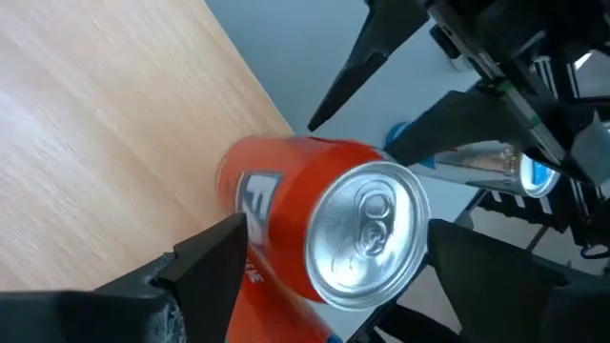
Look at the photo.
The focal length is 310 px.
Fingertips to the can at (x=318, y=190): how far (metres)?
0.018 m.

